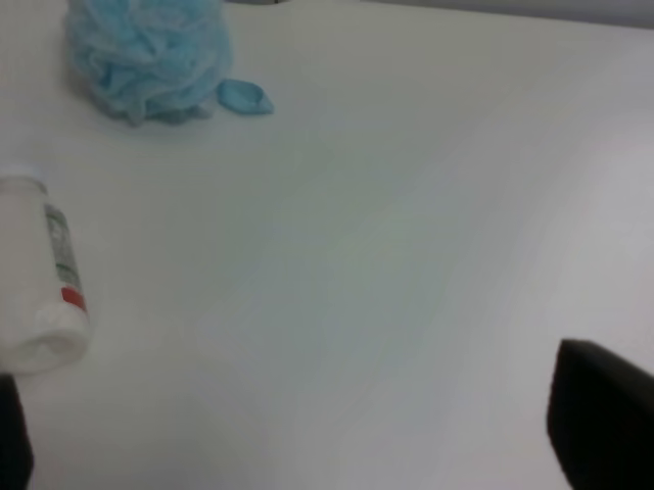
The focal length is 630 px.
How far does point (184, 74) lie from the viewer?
46.4 cm

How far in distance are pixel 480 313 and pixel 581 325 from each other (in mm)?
66

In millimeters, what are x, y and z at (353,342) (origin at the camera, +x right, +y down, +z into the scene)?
(13, 55, 406)

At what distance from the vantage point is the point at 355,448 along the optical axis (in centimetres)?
36.7

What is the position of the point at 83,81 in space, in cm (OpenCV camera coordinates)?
(-21.4, -15.1, 54.2)

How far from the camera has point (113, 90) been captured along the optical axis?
479mm

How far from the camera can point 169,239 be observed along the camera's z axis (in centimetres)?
44.9

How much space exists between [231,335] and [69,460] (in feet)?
0.38

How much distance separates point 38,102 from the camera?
0.53 m

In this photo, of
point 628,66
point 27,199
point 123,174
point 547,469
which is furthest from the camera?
point 628,66

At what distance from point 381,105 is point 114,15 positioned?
8.62 inches

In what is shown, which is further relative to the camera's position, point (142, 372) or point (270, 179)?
point (270, 179)

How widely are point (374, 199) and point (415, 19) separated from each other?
0.767ft

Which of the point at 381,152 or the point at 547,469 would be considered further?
the point at 381,152

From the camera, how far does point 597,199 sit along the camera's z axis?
48.3 centimetres

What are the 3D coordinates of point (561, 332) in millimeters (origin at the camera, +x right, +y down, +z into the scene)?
(150, 49, 416)

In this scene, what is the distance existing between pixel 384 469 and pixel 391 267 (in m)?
0.14

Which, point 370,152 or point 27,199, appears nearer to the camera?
point 27,199

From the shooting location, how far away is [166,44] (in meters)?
0.45

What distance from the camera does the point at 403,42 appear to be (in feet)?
1.93

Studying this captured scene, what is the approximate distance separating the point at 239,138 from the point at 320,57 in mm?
122

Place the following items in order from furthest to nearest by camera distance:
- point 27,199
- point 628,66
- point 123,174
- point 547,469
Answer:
point 628,66 > point 123,174 > point 27,199 > point 547,469

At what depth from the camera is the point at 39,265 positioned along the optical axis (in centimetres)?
38.2
